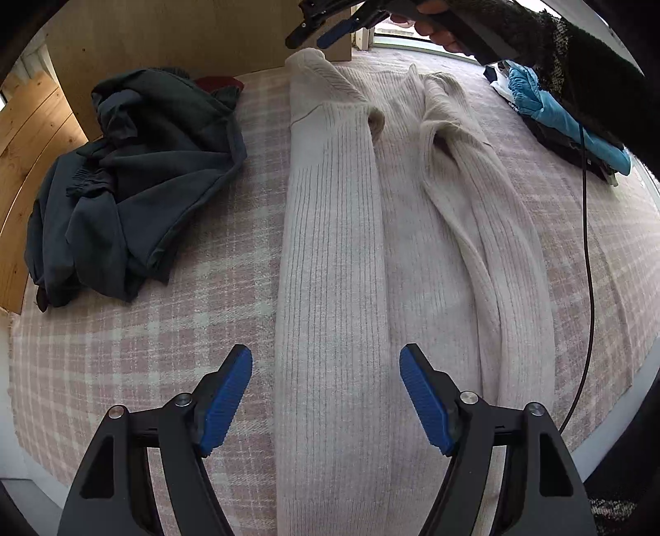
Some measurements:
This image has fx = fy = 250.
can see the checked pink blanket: yes
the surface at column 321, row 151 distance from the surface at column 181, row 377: 20.7cm
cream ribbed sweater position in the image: column 334, row 230
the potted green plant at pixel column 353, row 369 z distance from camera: not in this picture
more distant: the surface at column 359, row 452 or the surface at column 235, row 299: the surface at column 235, row 299
